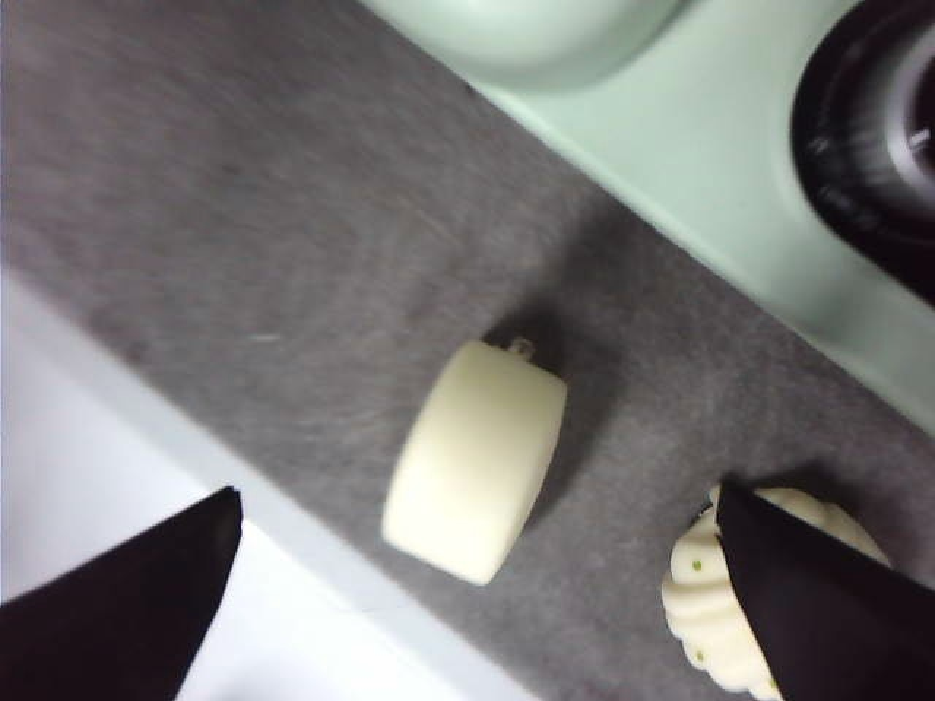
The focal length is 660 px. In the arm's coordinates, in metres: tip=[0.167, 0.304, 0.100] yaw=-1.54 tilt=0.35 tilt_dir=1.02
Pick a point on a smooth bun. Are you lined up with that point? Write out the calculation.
Smooth bun: pixel (478, 459)
Where the gripper would land: (529, 440)
Gap right in the image ≈ -0.011 m
Gap up in the image ≈ -0.005 m
Image right, in the arm's axes = (cos(yaw), sin(yaw)) = (cos(-1.54), sin(-1.54)) = (0.031, -1.000)
Image up, in the arm's axes = (-sin(yaw), cos(yaw)) = (1.000, 0.031)
Move = gap right * image right + gap up * image up = -0.011 * (0.031, -1.000) + (-0.005) * (1.000, 0.031) = (-0.005, 0.011) m
New position = tip + move = (0.167, 0.304) + (-0.005, 0.011) = (0.162, 0.315) m
Distance to move = sqrt((-0.005)^2 + 0.011^2) = 0.012 m
Lined up (within 0.02 m)? 0.012 < 0.02, so yes
